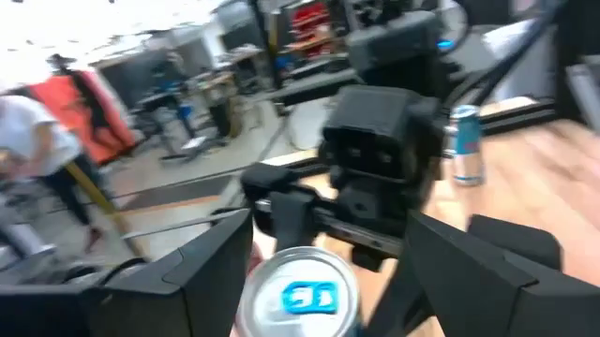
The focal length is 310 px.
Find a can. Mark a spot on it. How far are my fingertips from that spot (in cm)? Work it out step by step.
Where the fingertips would meet: at (330, 224), depth ≈ 11.0 cm
Can: at (467, 159), depth ≈ 51.5 cm
Ahead = object depth - fingertip depth = 51.5 - 11.0 = 40.5 cm
Right of the fingertips ≈ 27.0 cm
Down from the fingertips ≈ -3.9 cm
Straight-line distance = sqrt(ahead^2 + right^2 + down^2) = sqrt(40.5^2 + 27.0^2 + (-3.9)^2) = 48.8 cm
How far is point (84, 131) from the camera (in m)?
4.426
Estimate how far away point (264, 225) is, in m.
0.241
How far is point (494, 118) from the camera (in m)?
0.695
